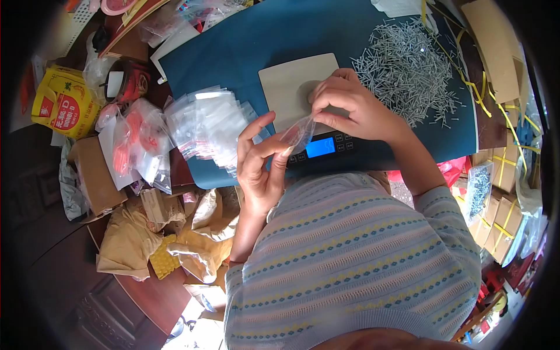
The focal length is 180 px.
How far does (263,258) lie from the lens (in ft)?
0.724

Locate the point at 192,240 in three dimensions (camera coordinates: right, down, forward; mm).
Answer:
(-385, 291, 683)

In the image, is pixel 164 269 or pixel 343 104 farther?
pixel 164 269

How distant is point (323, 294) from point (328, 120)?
20.9 cm

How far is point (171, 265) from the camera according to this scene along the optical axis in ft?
3.280

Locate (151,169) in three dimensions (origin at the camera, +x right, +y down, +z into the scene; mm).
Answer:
(-338, -11, 384)

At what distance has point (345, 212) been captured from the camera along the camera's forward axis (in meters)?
0.212

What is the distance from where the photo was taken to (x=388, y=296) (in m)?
0.124

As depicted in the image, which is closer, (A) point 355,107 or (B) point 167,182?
(A) point 355,107

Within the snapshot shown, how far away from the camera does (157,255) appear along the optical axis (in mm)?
874

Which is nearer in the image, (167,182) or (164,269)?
(167,182)

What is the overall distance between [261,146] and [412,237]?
0.684 feet

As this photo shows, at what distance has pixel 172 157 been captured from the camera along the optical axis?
435mm

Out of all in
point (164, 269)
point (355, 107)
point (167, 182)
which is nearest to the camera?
point (355, 107)

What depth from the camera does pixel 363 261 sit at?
0.538 feet

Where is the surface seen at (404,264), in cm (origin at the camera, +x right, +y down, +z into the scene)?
(13.4, 9.8, 14.1)

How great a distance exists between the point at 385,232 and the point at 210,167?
1.271 ft

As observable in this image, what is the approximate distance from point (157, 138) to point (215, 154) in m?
0.177

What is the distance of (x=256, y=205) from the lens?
245 mm

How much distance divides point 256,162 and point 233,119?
224 millimetres

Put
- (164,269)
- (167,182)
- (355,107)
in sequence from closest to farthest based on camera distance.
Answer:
(355,107) → (167,182) → (164,269)

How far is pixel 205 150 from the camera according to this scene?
0.396 m

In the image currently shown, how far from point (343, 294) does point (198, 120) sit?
429 millimetres
